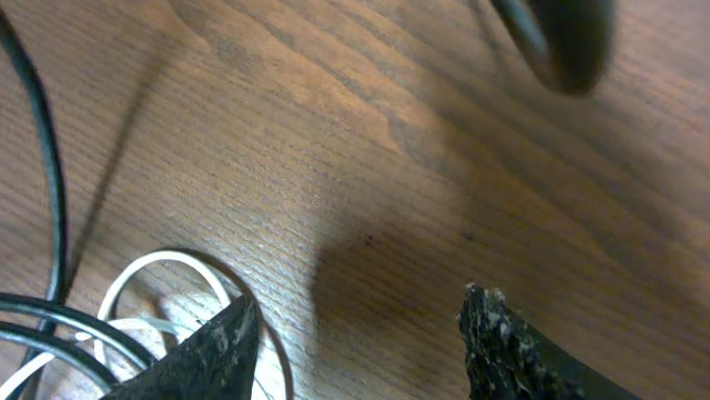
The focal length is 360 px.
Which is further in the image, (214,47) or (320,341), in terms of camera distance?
(214,47)

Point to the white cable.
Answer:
[166, 258]

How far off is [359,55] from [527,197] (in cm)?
9.0

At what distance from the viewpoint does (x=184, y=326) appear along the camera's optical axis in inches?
5.14

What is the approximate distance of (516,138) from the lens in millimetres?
147

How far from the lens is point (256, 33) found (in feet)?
0.504

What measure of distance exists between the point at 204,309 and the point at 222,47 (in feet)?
0.350

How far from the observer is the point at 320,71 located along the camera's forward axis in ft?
0.495

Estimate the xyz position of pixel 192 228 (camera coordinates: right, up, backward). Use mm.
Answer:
(-61, -11, -137)

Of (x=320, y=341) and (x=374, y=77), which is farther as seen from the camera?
(x=374, y=77)

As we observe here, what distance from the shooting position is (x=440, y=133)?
14.7 cm

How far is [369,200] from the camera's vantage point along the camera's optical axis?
0.141m

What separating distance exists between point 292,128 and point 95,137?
0.258 ft

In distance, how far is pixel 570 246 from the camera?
14.0cm

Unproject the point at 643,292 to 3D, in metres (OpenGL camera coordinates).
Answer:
(0.112, -0.036, -0.137)

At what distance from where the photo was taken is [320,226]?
13.9cm

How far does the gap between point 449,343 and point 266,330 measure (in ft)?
0.220
